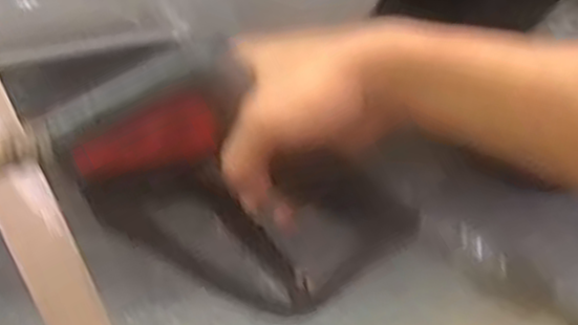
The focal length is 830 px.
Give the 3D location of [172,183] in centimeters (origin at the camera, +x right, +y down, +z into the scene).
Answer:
(-6.4, 1.2, 45.7)

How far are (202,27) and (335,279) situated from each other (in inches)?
25.65

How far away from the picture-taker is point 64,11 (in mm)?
1097

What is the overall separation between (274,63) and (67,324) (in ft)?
0.83

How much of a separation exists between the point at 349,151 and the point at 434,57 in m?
0.09

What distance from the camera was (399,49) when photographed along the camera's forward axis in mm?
396

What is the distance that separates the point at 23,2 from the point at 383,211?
767mm

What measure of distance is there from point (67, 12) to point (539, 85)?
33.81 inches

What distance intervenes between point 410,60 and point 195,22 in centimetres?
72.9

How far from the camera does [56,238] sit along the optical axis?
0.57m

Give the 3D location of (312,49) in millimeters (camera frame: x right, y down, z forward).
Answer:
(11, -56, 414)

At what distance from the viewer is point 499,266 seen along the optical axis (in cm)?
144.6

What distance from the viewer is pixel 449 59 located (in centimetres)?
38.6

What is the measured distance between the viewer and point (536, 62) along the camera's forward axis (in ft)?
1.19

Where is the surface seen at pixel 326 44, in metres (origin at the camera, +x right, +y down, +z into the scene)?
(0.019, -0.059, 0.412)

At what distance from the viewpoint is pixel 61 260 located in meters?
0.57

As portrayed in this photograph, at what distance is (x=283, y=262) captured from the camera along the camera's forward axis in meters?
0.50

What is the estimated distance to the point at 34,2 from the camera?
107.8 centimetres
